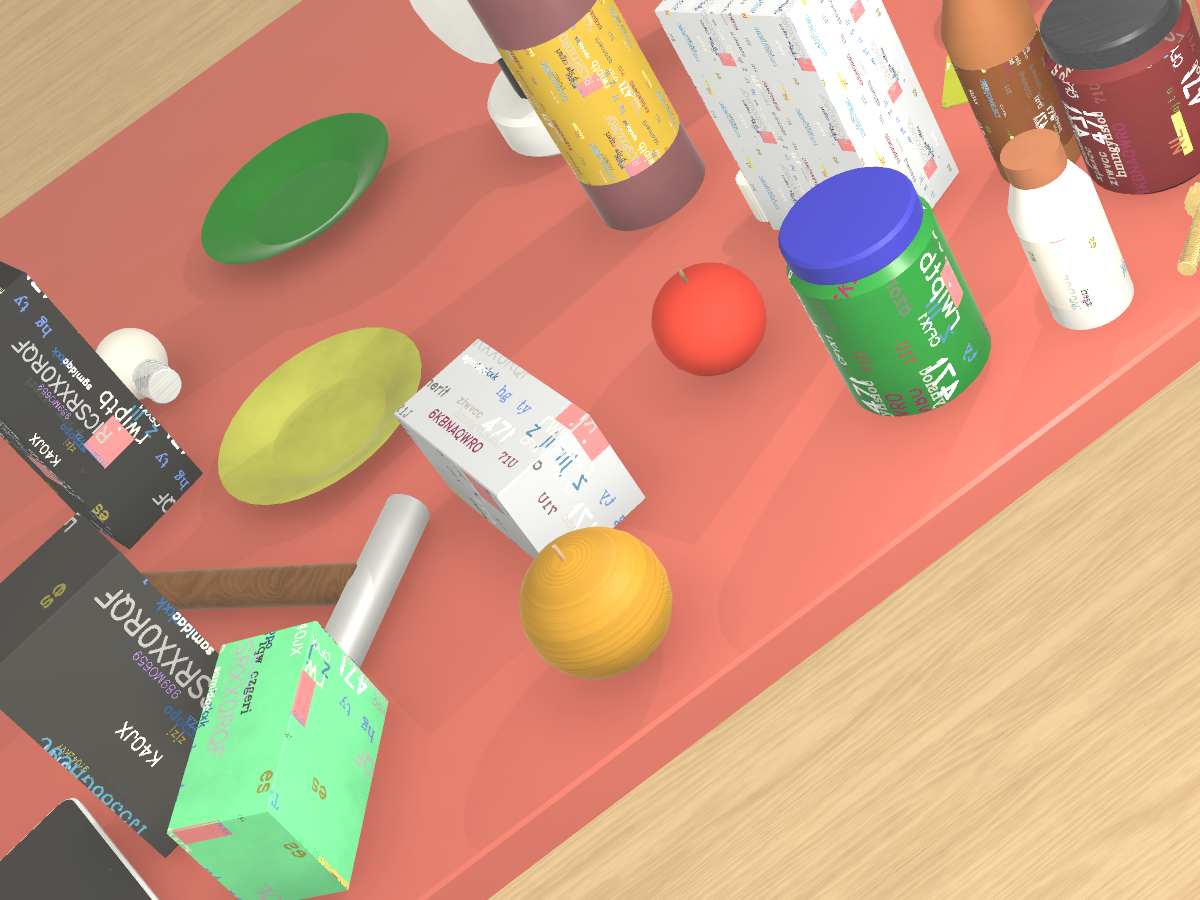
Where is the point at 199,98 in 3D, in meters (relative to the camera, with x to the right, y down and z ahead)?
(-0.347, -0.304, 1.707)

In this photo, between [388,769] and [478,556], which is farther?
[478,556]

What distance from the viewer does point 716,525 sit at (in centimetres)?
104.5

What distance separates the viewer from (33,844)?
111.5 cm

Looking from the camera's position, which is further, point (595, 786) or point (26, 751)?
point (26, 751)

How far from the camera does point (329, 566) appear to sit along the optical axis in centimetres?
113.4

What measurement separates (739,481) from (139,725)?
0.342 m

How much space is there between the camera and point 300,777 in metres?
0.975

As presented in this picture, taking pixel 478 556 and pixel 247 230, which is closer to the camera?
pixel 478 556

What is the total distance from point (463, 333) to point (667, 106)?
0.642ft

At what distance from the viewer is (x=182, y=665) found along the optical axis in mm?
1033

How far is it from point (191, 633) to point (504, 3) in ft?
1.340

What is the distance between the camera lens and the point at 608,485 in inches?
42.03

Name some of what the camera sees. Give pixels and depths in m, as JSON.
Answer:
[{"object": "bottle", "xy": [1064, 232], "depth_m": 0.972}, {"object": "box", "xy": [103, 674], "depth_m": 1.008}]

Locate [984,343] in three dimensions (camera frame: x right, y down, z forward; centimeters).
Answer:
(20.0, -5.5, 102.3)

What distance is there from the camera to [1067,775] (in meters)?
1.665

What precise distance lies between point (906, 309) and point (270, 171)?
27.59 inches

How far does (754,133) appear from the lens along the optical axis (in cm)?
112.8
